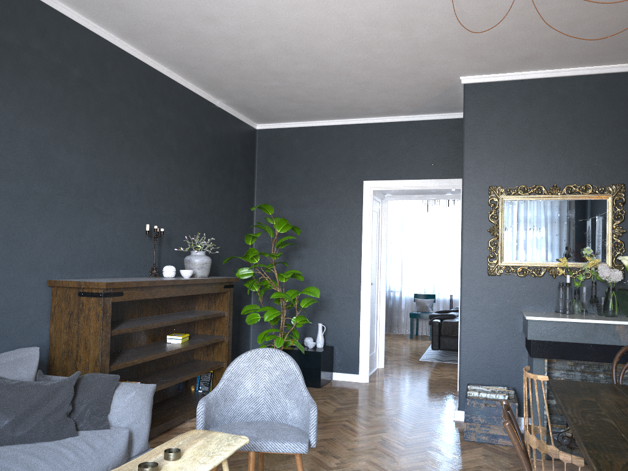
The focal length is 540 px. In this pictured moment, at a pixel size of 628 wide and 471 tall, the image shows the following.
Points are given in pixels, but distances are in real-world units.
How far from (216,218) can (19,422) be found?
11.1 feet

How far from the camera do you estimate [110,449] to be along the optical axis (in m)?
2.74

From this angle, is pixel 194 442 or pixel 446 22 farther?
pixel 446 22

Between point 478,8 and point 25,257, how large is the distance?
10.8 feet

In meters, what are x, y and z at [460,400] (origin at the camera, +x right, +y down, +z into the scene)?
(1.27, 1.36, 4.72)

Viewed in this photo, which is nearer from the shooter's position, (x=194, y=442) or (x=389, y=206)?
(x=194, y=442)

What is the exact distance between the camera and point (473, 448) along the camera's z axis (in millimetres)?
3973

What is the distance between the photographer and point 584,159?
4497 mm

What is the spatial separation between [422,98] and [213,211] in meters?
2.41

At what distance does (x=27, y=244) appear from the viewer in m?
3.39

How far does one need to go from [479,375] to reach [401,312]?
587cm

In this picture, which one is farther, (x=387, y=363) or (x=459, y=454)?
(x=387, y=363)

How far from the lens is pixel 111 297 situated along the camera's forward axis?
3.50 meters

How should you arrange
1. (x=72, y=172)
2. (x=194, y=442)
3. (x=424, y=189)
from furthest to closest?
(x=424, y=189) → (x=72, y=172) → (x=194, y=442)

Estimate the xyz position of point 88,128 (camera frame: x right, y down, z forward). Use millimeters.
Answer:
(-1612, -825, 3879)

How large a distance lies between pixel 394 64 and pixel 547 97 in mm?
1338

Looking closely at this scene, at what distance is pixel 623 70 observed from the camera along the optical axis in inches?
174

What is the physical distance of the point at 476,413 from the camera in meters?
4.11

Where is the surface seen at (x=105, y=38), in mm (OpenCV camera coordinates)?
(-1546, -1529, 4038)

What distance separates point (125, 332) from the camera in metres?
3.69

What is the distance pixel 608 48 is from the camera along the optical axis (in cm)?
411

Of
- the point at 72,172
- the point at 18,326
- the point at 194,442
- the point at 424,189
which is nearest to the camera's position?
the point at 194,442

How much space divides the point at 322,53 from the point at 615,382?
10.2 ft
